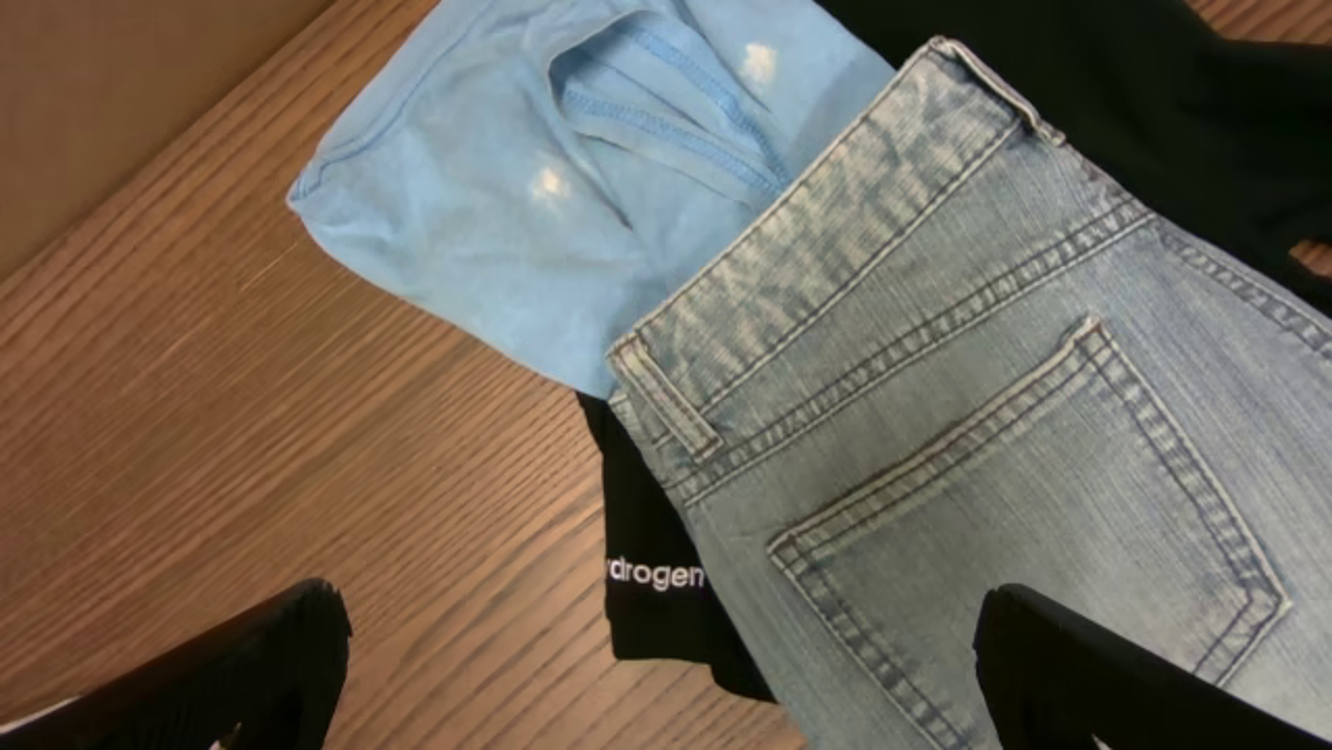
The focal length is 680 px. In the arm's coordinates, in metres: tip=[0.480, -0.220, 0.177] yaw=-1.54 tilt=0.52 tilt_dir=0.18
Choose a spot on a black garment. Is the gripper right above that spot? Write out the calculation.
Black garment: pixel (669, 617)
Going straight down, the gripper lands at: (696, 506)
Error right in the image ≈ -0.011 m
Error up in the image ≈ -0.045 m
Image right, in the arm's axes = (cos(yaw), sin(yaw)) = (cos(-1.54), sin(-1.54)) = (0.031, -1.000)
Image up, in the arm's axes = (-sin(yaw), cos(yaw)) = (1.000, 0.031)
Move = error right × image right + error up × image up = -0.011 × (0.031, -1.000) + (-0.045) × (1.000, 0.031) = (-0.045, 0.010) m
Goal = tip + move = (0.480, -0.220) + (-0.045, 0.010) = (0.435, -0.210) m
Length of the move = √((-0.045)² + 0.010²) = 0.046 m
Lined up (within 0.02 m)? 0.046 ≥ 0.02, so no
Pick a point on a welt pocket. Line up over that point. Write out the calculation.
Welt pocket: pixel (1062, 498)
Going straight down, the gripper lands at: (696, 506)
Error right in the image ≈ 0.120 m
Error up in the image ≈ 0.005 m
Image right, in the arm's axes = (cos(yaw), sin(yaw)) = (cos(-1.54), sin(-1.54)) = (0.031, -1.000)
Image up, in the arm's axes = (-sin(yaw), cos(yaw)) = (1.000, 0.031)
Move = error right × image right + error up × image up = 0.120 × (0.031, -1.000) + 0.005 × (1.000, 0.031) = (0.009, -0.120) m
Goal = tip + move = (0.480, -0.220) + (0.009, -0.120) = (0.489, -0.340) m
Length of the move = √(0.009² + (-0.120)²) = 0.120 m
Already lined up (within 0.02 m)? 0.120 ≥ 0.02, so no
